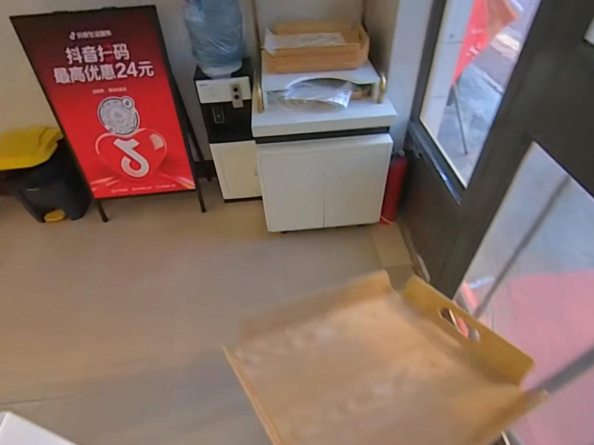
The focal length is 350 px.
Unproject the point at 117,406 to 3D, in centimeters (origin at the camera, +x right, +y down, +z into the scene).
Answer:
(-67.6, 69.3, 130.7)

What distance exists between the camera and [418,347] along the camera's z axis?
23.87 inches

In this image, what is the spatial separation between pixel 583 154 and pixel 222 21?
1333 millimetres

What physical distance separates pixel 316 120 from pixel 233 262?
81.6cm

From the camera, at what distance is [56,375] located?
132.2 centimetres

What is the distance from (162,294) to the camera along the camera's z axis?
1674 mm

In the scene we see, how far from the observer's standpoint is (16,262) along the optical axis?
1.93 meters

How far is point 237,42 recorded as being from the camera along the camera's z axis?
1.51 m

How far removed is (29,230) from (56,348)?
0.92m

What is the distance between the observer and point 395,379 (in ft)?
1.77

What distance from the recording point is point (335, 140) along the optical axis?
151.8 centimetres

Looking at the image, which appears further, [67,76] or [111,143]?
[111,143]

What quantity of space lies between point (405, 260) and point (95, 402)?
144.5 cm

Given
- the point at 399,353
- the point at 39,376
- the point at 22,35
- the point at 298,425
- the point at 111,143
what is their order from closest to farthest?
the point at 298,425 < the point at 399,353 < the point at 39,376 < the point at 22,35 < the point at 111,143

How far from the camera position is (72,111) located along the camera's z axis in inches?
64.67

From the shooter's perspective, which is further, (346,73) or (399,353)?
(346,73)

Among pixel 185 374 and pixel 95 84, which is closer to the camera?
pixel 185 374

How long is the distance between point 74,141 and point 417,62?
1670mm

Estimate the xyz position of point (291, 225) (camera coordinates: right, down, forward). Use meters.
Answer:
(-0.030, 0.017, 1.790)

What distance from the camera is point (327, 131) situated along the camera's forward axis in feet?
4.88

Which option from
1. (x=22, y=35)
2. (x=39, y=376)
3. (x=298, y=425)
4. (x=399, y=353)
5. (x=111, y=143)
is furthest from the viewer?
(x=111, y=143)

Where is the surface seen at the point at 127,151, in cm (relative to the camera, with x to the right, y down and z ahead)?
(-87.2, -36.5, 179.1)

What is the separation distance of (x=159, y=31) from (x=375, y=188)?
1176 millimetres
